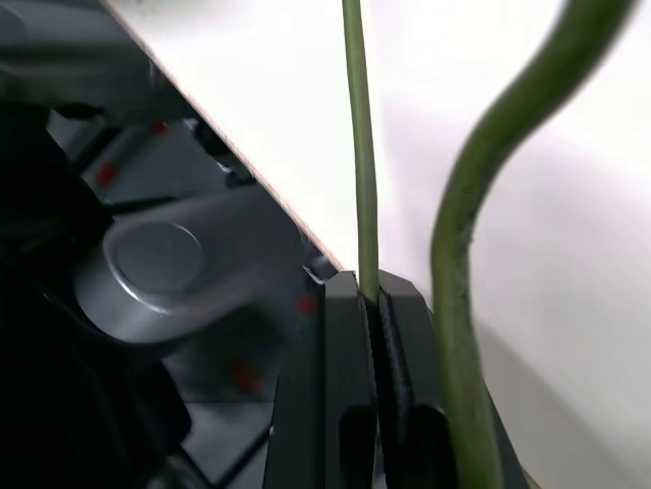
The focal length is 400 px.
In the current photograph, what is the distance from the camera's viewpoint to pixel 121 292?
240 millimetres

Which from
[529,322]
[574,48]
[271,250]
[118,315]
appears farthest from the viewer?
[271,250]

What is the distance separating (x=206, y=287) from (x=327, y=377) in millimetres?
241

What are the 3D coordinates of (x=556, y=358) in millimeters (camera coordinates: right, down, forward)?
(68, 32, 113)

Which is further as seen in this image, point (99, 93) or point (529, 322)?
point (99, 93)

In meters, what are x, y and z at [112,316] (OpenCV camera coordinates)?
(-0.126, 0.044, 0.241)

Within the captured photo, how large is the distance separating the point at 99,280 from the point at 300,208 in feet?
0.551

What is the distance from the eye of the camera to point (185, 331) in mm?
283

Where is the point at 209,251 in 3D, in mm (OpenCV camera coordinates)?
(-82, 5, 296)

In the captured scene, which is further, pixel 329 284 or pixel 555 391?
pixel 555 391

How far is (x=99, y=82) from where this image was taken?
34.2cm

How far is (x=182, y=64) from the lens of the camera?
5.84 inches

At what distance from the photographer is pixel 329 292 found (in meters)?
0.076

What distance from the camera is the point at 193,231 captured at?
294mm

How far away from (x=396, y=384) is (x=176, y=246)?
245 mm

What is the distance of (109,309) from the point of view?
0.788ft

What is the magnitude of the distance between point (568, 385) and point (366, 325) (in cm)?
7.9

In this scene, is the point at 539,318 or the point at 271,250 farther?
the point at 271,250

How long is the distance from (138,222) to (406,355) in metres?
0.257

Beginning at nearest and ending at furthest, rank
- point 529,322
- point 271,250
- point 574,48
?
1. point 574,48
2. point 529,322
3. point 271,250

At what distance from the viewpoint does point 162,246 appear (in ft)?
0.897

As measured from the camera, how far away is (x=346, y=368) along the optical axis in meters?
0.063
